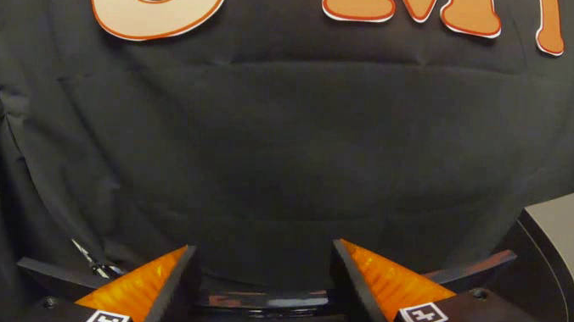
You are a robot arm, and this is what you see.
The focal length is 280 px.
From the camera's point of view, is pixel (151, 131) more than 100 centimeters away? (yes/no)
No.
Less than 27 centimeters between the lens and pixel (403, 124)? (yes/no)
No.
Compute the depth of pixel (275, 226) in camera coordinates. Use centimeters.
65.4 centimeters.
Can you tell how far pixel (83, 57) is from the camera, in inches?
16.7 inches.
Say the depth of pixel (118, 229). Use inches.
26.8 inches.
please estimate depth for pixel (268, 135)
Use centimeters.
51.9 centimeters.
